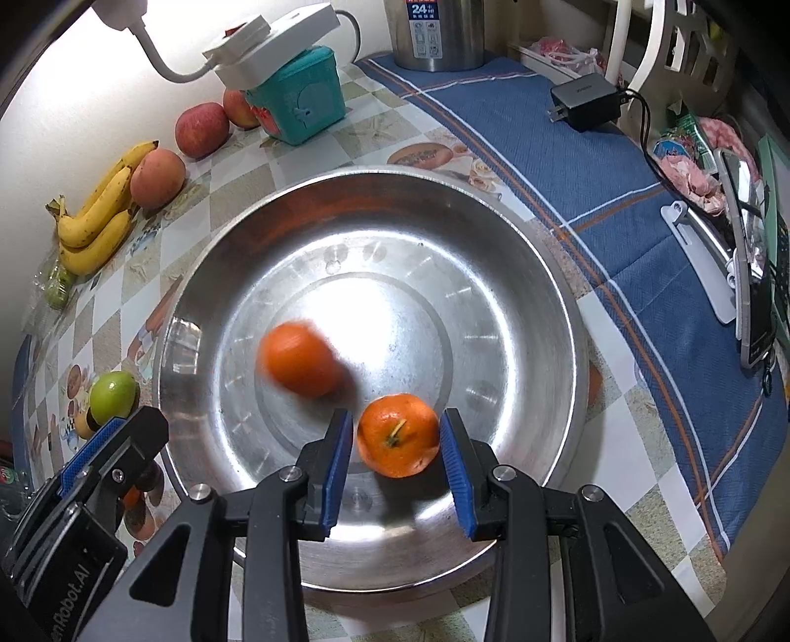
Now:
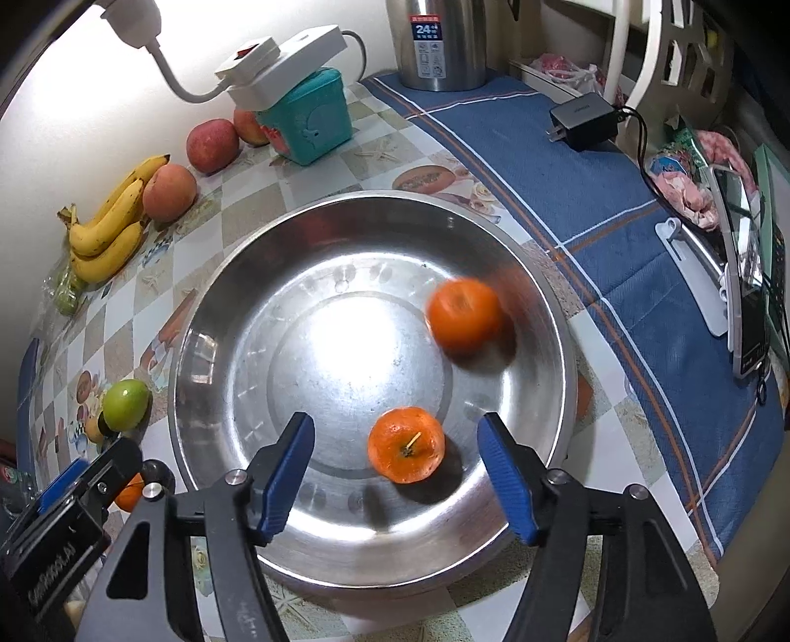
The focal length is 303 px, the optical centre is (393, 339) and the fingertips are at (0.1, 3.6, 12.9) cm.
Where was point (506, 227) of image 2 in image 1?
[508, 204]
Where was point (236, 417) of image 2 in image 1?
[223, 409]
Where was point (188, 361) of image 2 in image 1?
[173, 350]
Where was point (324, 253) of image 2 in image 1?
[315, 232]
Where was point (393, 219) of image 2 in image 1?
[387, 195]
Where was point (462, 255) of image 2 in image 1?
[461, 233]
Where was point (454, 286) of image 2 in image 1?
[453, 266]
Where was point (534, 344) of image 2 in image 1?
[541, 327]
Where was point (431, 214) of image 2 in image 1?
[428, 190]
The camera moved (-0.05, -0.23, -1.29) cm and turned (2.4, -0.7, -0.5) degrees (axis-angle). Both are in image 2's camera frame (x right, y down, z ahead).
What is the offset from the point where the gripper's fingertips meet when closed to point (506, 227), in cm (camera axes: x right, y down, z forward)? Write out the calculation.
Same point in image 1: (508, 204)
Lens distortion: too large to triangulate
Estimated depth ≈ 19.7 cm
Right of the camera ≈ 8.1 cm
Down from the camera ≈ -8.1 cm
From the fingertips = (right, down, depth) − fingertips = (8.1, -8.1, 19.7) − (0.1, 3.6, 12.9) = (8.0, -11.7, 6.8) cm
Would the fingertips close on that exact spot? no
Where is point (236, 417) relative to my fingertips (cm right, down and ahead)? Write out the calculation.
Same point in image 1: (223, 409)
Lens distortion: too large to triangulate
Estimated depth ≈ 17.5 cm
Right of the camera ≈ -10.3 cm
Down from the camera ≈ 5.1 cm
From the fingertips = (right, down, depth) − fingertips = (-10.3, 5.1, 17.5) − (0.1, 3.6, 12.9) = (-10.4, 1.5, 4.6) cm
Would the fingertips close on that exact spot? no
